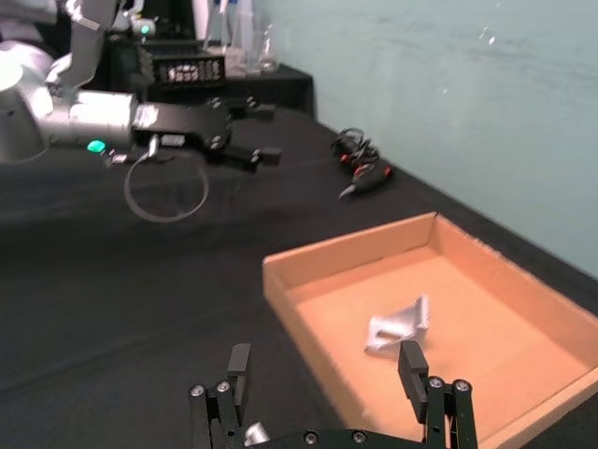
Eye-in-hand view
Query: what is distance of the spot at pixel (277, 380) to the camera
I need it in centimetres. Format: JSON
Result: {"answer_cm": 26.4}
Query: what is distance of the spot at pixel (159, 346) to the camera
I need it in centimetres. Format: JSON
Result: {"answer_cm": 28.4}
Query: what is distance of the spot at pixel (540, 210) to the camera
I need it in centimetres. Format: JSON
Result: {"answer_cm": 69.8}
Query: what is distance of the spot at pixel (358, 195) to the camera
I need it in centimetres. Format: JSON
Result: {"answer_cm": 52.2}
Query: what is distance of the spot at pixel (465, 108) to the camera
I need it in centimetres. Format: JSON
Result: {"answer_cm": 79.7}
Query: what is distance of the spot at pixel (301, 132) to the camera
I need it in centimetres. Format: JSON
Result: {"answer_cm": 73.6}
